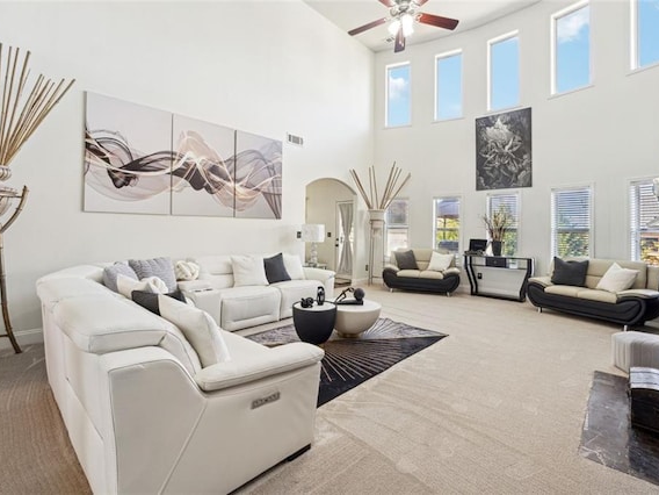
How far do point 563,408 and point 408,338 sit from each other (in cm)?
171

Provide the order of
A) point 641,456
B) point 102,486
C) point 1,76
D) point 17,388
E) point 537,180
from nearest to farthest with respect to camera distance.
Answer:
point 102,486, point 641,456, point 17,388, point 1,76, point 537,180

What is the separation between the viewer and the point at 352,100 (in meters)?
7.85

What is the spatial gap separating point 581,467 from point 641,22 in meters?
6.64

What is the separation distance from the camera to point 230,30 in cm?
543

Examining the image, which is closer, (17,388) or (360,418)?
(360,418)

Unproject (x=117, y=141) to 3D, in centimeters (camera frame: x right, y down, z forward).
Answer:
(-259, -130, 429)

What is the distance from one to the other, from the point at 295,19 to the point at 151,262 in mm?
5248

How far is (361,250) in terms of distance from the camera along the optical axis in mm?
8265

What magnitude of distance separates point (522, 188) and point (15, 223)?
7619mm

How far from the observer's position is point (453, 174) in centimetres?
749

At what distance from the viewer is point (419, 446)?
197 centimetres

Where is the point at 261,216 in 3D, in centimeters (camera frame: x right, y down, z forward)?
(-115, -52, 589)

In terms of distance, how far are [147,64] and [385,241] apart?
582 cm

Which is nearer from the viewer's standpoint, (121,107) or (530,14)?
(121,107)

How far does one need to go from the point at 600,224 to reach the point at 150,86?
7132 millimetres

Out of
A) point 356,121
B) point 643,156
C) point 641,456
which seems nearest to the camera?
point 641,456

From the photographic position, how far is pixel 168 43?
4.73m

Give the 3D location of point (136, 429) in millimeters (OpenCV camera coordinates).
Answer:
(-695, 654, 1260)

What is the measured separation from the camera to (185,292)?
3.91 metres

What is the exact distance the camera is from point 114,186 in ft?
14.0

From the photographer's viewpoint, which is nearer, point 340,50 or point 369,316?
point 369,316

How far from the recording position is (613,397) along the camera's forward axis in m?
2.54
